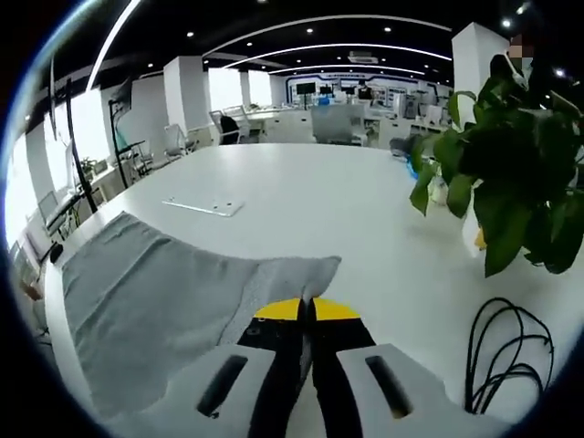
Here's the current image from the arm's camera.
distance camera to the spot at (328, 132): 82.3 in
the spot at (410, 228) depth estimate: 12.5 in
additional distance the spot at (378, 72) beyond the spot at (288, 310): 191.5 in
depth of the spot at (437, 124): 78.2 in
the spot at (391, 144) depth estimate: 25.4 in
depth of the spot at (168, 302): 8.0 in
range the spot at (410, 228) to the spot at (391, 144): 17.9 in
